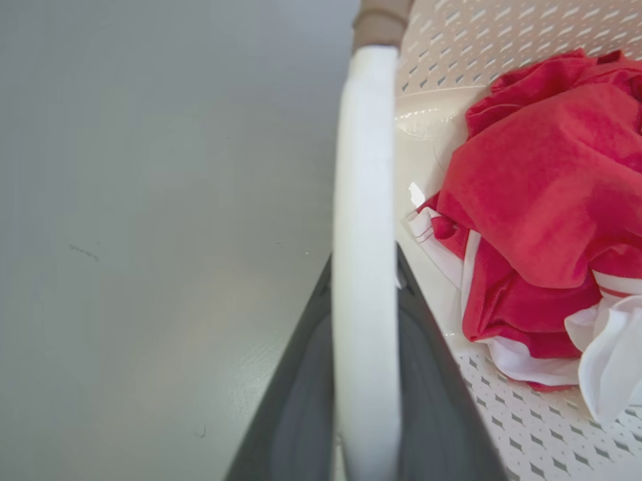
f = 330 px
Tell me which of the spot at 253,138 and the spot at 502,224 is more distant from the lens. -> the spot at 253,138
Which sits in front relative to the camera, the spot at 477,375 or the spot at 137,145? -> the spot at 477,375
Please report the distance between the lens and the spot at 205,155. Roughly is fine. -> 24 centimeters
